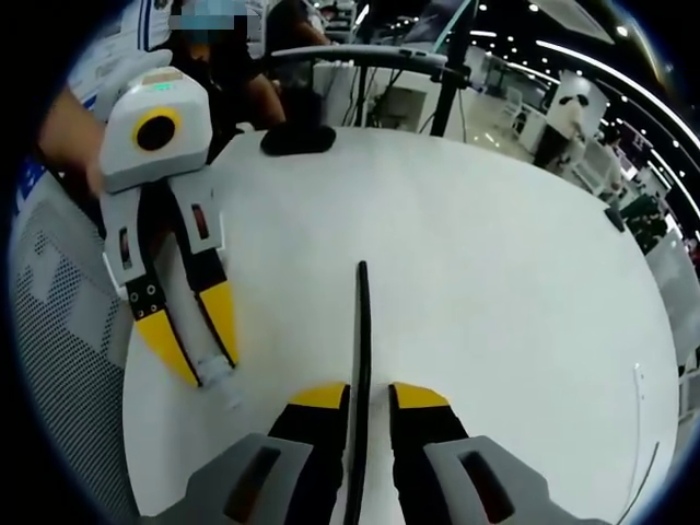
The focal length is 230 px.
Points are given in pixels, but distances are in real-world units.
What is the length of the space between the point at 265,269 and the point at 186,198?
0.08 metres

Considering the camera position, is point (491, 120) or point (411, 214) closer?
point (411, 214)

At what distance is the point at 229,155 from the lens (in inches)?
10.34

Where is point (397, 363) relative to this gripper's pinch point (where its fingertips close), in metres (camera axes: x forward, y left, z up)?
(0.010, -0.019, 0.004)

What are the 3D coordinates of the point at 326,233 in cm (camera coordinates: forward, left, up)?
(19.0, 2.8, 3.2)

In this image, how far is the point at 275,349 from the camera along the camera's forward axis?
133 millimetres

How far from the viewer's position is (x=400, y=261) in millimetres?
180

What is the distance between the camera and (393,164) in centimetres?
26.8

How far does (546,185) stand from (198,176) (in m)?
0.55

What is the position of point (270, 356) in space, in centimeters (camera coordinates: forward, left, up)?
(13.0, 5.6, -5.3)

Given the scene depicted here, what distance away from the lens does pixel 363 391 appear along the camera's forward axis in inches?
4.77

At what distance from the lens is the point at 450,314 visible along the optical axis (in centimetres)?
15.8

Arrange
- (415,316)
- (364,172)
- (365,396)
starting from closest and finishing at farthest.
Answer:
(365,396) → (415,316) → (364,172)

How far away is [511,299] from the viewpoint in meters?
0.17

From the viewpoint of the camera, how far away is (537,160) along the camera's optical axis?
7.499 ft

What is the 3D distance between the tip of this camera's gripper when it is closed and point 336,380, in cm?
1.8

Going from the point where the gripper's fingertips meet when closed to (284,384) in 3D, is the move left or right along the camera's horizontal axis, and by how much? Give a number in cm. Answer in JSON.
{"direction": "left", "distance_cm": 4.9}

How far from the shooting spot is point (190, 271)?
0.11m

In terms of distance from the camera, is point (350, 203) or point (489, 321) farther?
point (350, 203)

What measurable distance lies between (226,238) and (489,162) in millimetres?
407

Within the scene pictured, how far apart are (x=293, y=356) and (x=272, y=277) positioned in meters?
0.06

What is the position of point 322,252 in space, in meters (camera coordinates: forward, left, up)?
(0.179, 0.030, 0.015)

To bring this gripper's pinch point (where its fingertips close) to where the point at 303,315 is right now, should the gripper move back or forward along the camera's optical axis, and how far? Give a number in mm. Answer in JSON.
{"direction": "forward", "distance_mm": 22}

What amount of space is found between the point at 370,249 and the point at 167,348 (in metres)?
0.16

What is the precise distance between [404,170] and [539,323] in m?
0.23

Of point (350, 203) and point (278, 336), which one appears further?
point (350, 203)

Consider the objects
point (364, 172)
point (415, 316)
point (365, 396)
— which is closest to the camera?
point (365, 396)
